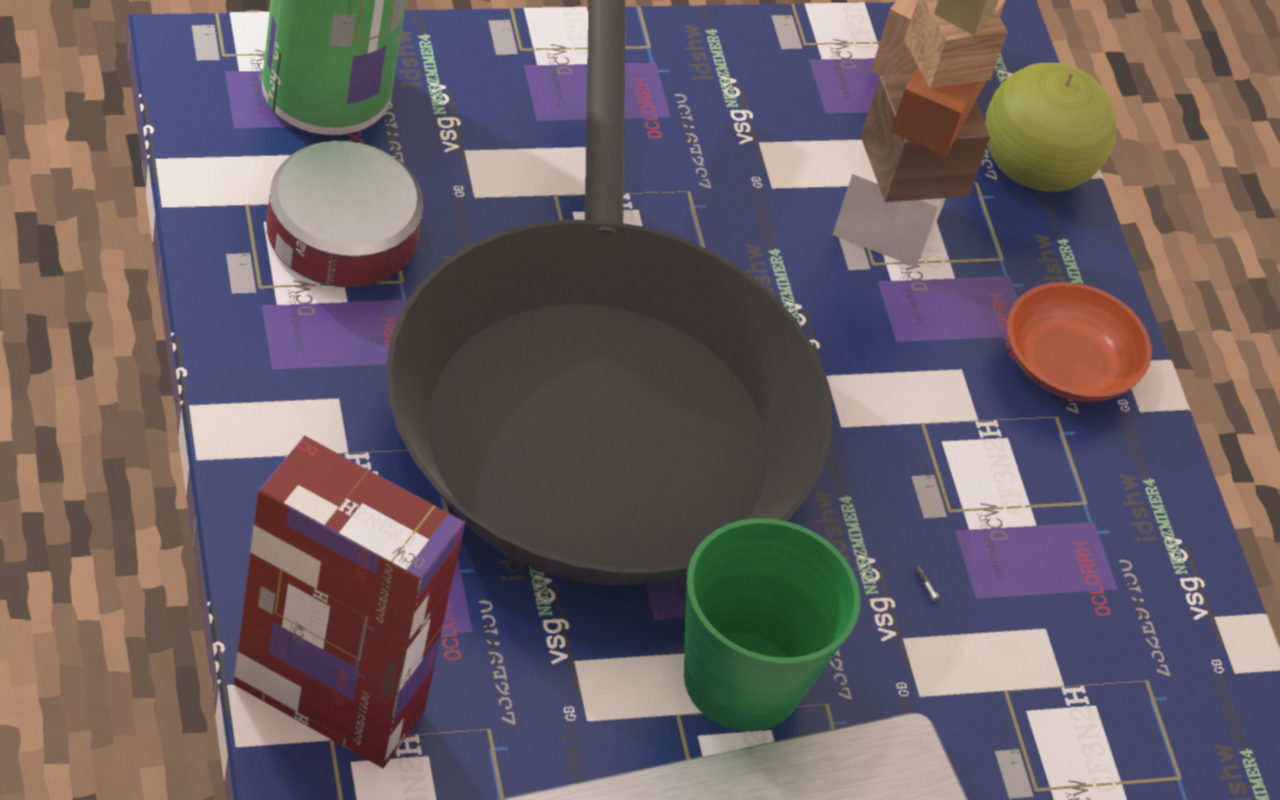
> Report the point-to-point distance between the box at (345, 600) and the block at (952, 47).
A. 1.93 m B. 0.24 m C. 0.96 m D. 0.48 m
D
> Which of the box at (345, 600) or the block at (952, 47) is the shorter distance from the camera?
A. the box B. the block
A
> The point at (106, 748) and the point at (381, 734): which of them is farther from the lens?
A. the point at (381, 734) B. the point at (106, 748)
B
